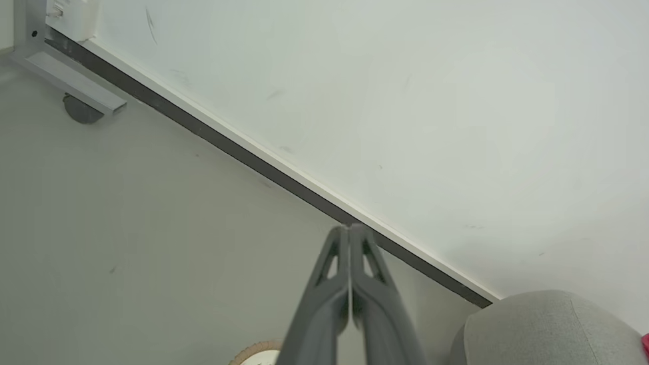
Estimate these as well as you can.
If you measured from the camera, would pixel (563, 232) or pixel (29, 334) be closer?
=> pixel (29, 334)
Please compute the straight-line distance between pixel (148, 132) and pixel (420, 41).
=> 57.6 cm
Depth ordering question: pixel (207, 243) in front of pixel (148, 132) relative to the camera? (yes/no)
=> yes
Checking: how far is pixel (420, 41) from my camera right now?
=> 59.2 cm
